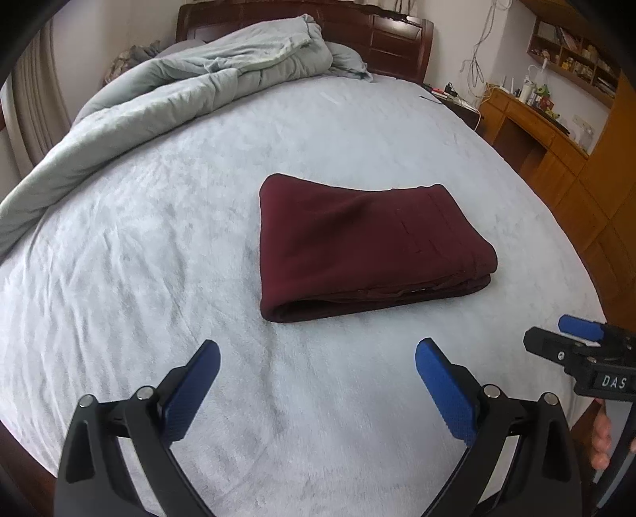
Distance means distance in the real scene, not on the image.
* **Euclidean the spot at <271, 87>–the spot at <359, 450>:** 108 cm.
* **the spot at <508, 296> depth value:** 30 cm.
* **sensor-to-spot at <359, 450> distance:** 19 cm.
